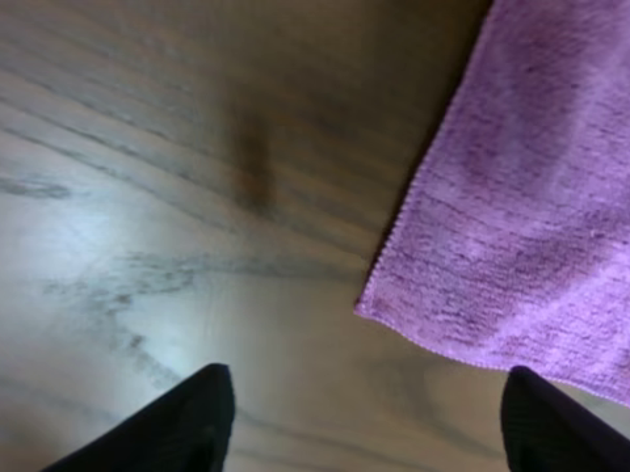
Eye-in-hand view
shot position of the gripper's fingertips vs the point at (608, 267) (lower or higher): lower
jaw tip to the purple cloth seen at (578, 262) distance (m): 0.117
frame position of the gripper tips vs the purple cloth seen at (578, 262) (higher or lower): lower
